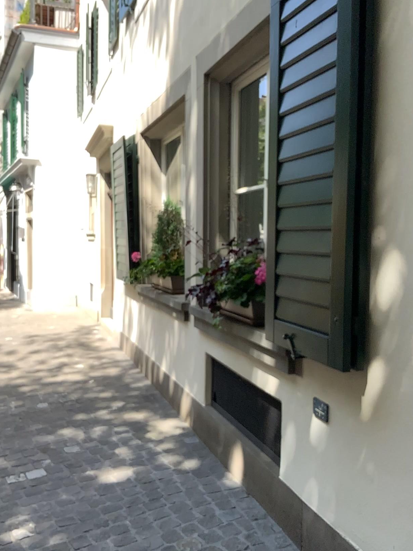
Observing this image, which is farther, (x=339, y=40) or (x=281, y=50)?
(x=281, y=50)

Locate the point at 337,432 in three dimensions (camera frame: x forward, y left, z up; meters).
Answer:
(2.12, -0.50, -0.60)

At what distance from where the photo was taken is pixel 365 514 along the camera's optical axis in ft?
6.41

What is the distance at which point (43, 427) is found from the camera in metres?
3.95

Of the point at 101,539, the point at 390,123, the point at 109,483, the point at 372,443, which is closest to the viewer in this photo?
the point at 390,123

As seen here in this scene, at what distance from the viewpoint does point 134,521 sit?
265cm

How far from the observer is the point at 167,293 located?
14.7ft

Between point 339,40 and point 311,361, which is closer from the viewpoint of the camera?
point 339,40

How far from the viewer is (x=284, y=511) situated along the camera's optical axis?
2.52m

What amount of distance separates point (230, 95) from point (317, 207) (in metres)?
1.79

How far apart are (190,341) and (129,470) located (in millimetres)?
998

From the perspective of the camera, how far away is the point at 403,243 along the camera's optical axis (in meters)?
1.74

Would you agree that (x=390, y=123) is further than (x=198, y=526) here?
No

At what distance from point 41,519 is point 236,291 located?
1494 mm

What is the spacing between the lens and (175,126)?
15.4 feet

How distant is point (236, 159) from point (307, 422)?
187 cm

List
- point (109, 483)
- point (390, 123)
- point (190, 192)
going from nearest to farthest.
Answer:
point (390, 123)
point (109, 483)
point (190, 192)

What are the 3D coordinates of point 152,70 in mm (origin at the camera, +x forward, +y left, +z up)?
(4754, 472, 1789)

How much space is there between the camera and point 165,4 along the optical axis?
174 inches

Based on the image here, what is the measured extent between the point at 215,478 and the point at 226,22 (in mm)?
2565

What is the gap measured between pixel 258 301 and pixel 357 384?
856mm

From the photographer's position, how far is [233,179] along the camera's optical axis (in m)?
3.57

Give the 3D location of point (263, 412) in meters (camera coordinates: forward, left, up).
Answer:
(2.77, -0.29, -0.69)
